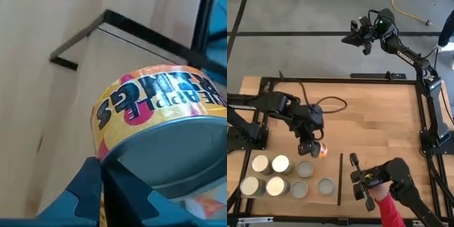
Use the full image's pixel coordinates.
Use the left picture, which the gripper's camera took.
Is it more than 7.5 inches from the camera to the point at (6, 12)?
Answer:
yes
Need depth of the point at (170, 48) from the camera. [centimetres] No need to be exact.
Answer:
Roughly 24 centimetres.
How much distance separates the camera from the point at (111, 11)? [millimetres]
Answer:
209 millimetres.
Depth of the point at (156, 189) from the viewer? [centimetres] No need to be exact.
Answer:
Looks like 14 centimetres.
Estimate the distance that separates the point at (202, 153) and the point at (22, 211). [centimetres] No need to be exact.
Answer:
Approximately 30 centimetres.
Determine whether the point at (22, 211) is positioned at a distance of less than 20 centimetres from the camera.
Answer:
no
